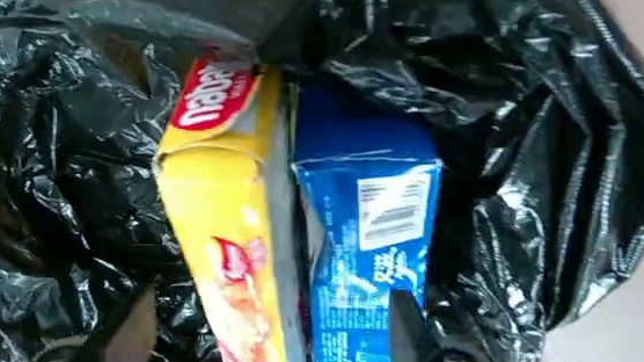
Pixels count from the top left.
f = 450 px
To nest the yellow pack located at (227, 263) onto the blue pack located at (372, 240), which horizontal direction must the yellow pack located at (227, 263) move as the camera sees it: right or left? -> right
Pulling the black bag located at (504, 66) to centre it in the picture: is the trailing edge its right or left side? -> right
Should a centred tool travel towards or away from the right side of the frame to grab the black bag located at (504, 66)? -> towards
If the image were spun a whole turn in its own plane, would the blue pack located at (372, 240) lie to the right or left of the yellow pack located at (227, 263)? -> right
